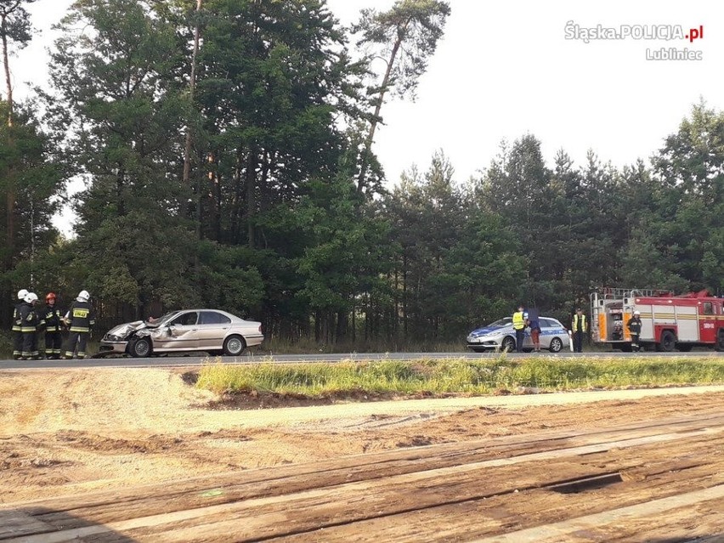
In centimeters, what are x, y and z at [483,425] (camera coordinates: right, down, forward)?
(187, 236, 1019)

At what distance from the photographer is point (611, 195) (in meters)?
50.4

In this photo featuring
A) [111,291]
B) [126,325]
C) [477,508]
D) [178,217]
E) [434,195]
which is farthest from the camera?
[434,195]

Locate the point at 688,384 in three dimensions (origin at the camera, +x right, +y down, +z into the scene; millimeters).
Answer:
(9022, 3121, 18328)

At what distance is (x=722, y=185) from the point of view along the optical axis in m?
47.3

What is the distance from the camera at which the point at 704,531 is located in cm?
509

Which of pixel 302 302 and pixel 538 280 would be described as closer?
pixel 302 302

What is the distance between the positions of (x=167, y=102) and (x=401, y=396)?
19.3 meters

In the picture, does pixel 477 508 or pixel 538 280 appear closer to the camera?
pixel 477 508

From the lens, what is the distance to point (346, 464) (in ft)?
23.4

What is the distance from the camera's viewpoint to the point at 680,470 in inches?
277

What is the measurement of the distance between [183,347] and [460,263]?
70.6 ft

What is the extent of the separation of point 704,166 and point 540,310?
16410 millimetres

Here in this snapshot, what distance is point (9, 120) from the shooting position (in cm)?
2833

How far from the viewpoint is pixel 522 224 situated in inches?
1877

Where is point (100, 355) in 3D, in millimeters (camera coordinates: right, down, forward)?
(-7954, 2561, 20203)

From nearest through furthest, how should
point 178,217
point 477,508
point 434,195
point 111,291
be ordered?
point 477,508 → point 111,291 → point 178,217 → point 434,195

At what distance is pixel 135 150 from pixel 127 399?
18.5 meters

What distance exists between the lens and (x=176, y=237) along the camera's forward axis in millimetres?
27656

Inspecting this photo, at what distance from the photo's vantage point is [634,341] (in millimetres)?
30141

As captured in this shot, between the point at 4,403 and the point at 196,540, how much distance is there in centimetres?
756

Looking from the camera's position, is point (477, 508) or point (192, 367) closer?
point (477, 508)

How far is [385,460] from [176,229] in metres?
22.4
